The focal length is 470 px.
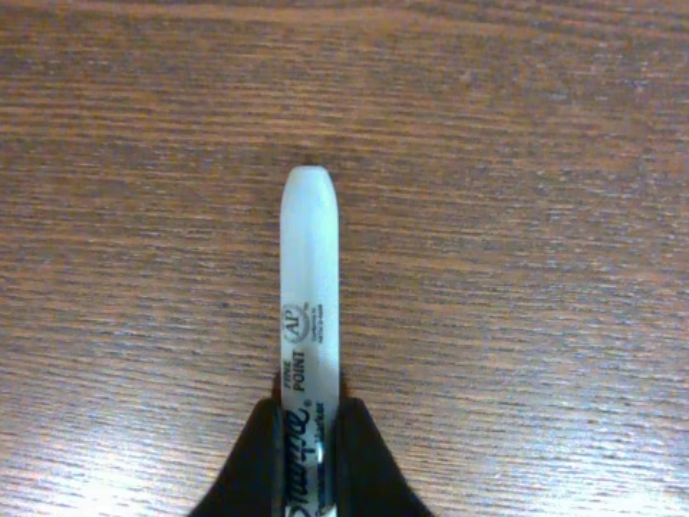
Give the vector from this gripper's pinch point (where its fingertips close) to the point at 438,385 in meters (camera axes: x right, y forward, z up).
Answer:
(0.026, 0.004, 0.007)

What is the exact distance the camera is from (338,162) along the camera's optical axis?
93 mm

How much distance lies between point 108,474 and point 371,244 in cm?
7.9

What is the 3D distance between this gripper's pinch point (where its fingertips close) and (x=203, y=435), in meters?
0.026

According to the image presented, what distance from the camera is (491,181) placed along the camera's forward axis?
0.307 feet

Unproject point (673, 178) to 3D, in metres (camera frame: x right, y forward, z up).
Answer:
(0.064, 0.094, 0.016)

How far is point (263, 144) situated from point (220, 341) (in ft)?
0.138

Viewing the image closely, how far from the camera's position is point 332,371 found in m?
0.088

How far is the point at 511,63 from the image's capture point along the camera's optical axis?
0.091 m

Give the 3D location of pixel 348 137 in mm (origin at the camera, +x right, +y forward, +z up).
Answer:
(1, 92, 24)

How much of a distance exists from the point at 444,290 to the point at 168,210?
0.193ft

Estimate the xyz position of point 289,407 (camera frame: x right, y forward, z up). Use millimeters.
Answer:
(-10, 87, -28)

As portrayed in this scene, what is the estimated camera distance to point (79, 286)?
96 mm

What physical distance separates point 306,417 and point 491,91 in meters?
0.071

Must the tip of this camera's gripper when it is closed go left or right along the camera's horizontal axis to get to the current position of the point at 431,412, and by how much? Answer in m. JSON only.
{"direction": "right", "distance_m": 0.025}

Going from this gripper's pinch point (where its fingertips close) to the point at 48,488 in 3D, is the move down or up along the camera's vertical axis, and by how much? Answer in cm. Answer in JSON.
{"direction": "down", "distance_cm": 1.9}

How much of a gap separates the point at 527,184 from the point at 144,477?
0.340 ft

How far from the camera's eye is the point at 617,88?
91 mm

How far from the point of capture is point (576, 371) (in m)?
0.099

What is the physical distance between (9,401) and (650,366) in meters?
0.139

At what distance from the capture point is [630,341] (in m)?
0.098

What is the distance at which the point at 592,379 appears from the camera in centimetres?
9.9
